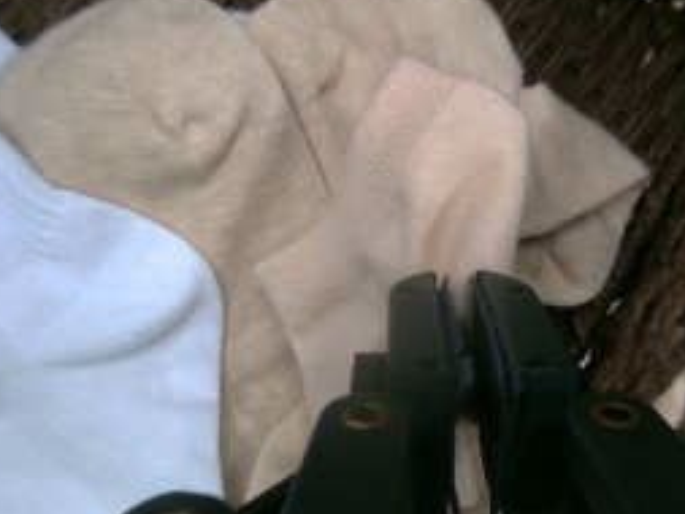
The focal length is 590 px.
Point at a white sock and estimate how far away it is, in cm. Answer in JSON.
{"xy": [23, 307], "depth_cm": 13.3}
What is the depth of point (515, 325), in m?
0.089
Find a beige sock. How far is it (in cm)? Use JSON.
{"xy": [139, 104], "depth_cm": 13.3}
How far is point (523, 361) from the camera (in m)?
0.080
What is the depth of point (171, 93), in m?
0.134
